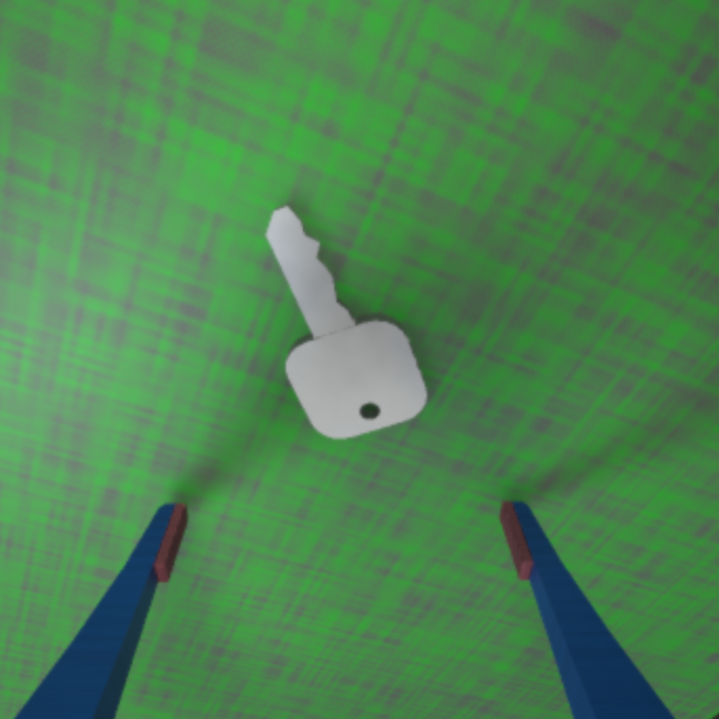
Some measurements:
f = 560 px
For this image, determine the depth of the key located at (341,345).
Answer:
9.9 cm or so.
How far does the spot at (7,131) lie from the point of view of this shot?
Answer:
Approximately 8.2 cm.
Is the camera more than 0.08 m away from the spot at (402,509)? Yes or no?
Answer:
Yes
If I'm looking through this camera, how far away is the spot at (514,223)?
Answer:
Maybe 9.2 cm.
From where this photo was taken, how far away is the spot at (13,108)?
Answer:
It's 8.0 cm away.
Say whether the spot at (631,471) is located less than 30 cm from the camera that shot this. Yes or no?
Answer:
Yes
